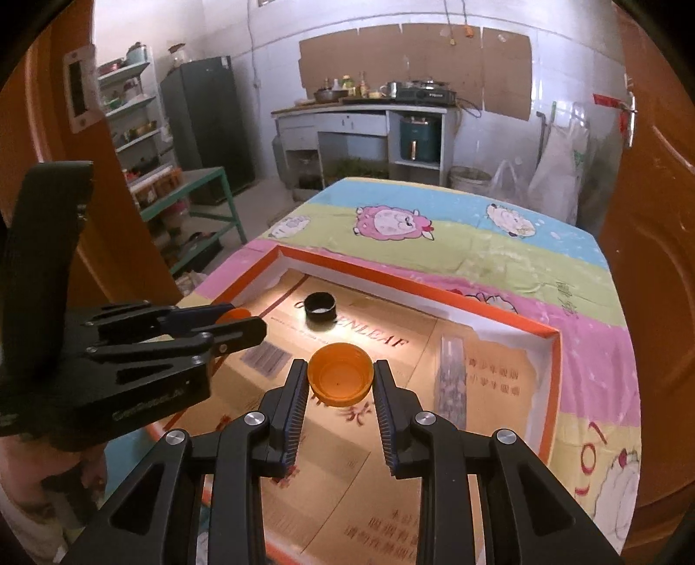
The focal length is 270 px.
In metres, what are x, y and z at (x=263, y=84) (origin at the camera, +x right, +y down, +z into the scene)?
(-0.758, -2.050, 1.891)

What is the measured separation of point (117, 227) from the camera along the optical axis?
0.659 feet

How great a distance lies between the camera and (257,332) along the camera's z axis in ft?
0.524

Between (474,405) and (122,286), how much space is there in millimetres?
358

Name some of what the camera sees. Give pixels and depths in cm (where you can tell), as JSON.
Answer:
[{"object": "clear plastic tube", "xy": [451, 373]}, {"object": "green bench", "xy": [195, 182], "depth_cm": 118.6}]

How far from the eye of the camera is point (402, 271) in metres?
0.291

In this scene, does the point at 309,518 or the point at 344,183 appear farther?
the point at 344,183

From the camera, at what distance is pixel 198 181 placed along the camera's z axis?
1.199m

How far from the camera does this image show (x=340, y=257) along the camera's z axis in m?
0.323

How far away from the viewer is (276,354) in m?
0.220

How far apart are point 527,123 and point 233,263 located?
1.927 m

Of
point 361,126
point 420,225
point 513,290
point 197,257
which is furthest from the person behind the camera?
point 197,257

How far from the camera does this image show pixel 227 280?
311 millimetres

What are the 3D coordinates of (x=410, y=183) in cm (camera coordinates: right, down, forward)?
(13.6, -22.8, 49.0)

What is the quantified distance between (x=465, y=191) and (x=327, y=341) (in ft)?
5.078

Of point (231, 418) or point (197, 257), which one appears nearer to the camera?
point (231, 418)

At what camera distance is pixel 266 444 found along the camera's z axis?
6.7cm

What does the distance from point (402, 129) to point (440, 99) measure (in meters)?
0.361
